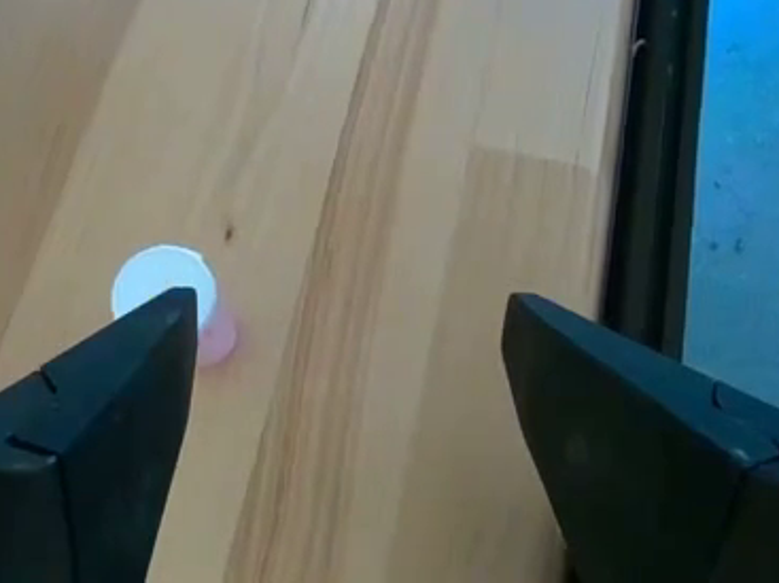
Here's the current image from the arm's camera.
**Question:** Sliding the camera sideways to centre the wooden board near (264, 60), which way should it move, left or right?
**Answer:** left

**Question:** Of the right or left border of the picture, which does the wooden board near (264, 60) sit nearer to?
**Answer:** left

